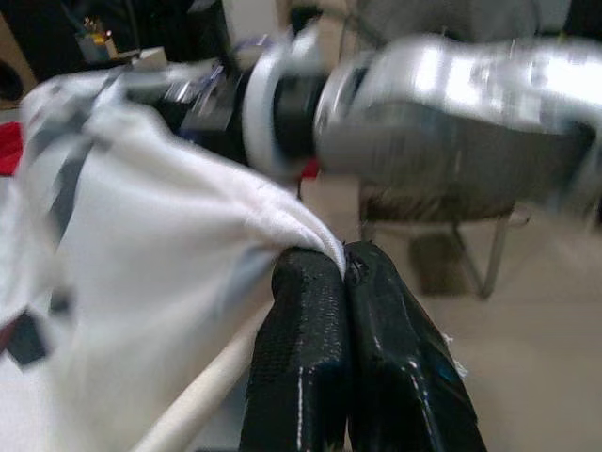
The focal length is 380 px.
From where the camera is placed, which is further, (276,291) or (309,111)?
(309,111)

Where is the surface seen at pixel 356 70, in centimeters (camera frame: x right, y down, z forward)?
(2.6, -7.6, 18.3)

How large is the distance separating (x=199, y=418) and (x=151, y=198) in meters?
0.064

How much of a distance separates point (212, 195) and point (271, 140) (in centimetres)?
9.4

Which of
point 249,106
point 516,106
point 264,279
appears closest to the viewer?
point 264,279

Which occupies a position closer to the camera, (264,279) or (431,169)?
(264,279)

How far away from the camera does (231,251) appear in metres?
0.096

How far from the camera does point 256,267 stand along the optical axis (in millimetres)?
93

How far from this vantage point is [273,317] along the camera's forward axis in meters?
0.070

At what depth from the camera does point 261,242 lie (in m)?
0.091

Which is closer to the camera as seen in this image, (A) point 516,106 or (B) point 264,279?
(B) point 264,279

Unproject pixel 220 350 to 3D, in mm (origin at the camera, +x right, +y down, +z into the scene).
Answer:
(-21, 31, 95)

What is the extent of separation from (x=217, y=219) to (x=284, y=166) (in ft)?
0.349

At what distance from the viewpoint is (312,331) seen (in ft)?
0.201

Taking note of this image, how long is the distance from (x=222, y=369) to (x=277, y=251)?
3.0cm

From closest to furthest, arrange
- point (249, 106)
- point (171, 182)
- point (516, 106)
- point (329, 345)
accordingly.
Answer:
point (329, 345) < point (171, 182) < point (516, 106) < point (249, 106)

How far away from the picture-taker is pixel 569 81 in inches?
5.71

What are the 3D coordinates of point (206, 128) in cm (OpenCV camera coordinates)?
(-4.9, -5.0, 19.5)

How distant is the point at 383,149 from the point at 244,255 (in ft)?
0.338

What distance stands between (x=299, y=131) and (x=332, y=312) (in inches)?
5.34

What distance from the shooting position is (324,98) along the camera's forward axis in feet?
0.595

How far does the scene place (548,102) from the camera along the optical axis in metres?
0.144

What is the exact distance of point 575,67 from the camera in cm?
14.8
